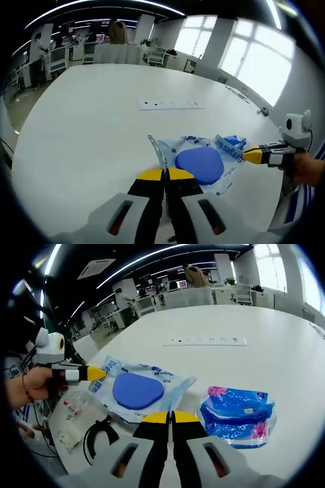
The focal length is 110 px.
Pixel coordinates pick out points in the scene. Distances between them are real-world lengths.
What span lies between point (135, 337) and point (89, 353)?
5.496 feet

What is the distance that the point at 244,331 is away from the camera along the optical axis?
325 mm

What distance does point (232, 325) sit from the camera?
0.389 m

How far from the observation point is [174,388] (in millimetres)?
179

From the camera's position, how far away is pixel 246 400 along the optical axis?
143mm

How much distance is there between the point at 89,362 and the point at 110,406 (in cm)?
47.5

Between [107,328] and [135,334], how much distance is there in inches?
173.57

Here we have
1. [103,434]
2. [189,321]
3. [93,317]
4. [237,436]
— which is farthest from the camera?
[93,317]

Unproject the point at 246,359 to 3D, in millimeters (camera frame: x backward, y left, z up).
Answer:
(-229, -209, 7)

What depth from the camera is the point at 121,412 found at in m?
0.162

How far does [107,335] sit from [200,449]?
4.814m

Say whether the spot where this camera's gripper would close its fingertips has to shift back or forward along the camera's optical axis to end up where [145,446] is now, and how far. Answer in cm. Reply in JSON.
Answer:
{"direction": "back", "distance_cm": 7.6}

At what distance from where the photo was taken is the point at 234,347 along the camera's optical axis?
27.9 cm

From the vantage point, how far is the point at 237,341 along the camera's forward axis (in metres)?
0.296

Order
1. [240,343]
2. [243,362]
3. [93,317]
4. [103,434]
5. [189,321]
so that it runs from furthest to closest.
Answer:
[93,317] → [189,321] → [240,343] → [243,362] → [103,434]

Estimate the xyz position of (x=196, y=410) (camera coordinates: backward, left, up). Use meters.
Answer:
(-0.178, -0.051, -0.089)

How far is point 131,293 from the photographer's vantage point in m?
3.827

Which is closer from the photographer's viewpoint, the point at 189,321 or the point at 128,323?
the point at 189,321

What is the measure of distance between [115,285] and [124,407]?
5337mm

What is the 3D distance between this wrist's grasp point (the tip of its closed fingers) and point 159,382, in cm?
7.3

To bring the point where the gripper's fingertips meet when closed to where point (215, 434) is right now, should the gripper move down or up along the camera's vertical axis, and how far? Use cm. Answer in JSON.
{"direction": "down", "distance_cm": 5.6}

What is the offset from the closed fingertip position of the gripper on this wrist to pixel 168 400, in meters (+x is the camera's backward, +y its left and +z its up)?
(-0.032, 0.012, -0.003)

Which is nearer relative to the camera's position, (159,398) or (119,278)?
(159,398)

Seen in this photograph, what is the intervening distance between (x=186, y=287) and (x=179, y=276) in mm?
432

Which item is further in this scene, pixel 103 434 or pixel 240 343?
pixel 240 343

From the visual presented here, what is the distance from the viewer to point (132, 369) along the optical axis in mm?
229

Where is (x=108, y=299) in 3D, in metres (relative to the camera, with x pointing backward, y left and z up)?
(-3.832, 2.885, 3.012)
